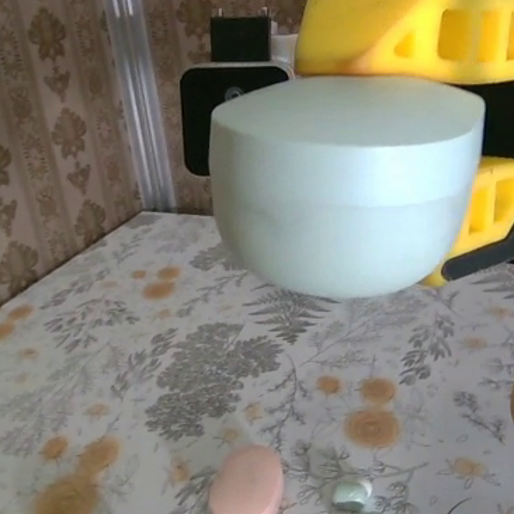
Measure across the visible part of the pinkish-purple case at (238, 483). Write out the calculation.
Real span ≈ 4.3 cm
Opposite edges: (212, 483), (282, 483)
Apparent span = 282 - 212 = 70 px
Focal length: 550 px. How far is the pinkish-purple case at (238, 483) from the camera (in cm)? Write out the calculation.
Distance from the camera = focal length · real span / apparent span = 550 · 4.3 / 70 = 33.8 cm
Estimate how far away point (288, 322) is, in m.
0.538
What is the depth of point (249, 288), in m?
0.611
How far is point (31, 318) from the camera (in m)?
0.612
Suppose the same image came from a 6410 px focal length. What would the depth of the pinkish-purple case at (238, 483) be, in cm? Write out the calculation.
Distance from the camera = focal length · real span / apparent span = 6410 · 4.3 / 70 = 393.8 cm
